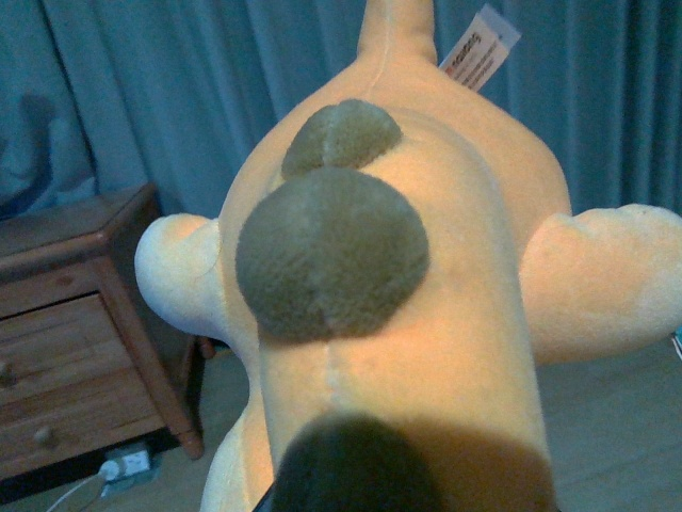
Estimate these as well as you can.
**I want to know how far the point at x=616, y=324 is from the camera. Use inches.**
4.4

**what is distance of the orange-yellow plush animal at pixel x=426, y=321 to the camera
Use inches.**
2.6

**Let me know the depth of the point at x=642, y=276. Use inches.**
4.3

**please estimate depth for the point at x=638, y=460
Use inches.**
25.2

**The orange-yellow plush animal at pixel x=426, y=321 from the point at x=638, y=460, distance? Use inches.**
30.8

